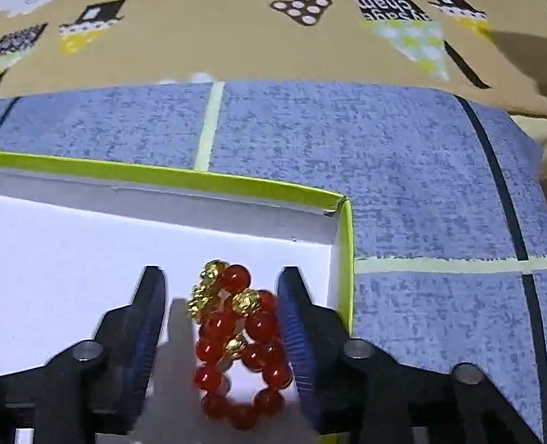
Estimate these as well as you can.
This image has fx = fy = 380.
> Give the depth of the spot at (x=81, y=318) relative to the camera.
13.6 cm.
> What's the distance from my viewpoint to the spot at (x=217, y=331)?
11.6 cm.
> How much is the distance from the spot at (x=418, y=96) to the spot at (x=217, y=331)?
17.9 cm.
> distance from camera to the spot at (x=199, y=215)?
15.5 cm.
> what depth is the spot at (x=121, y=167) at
14.3 cm.
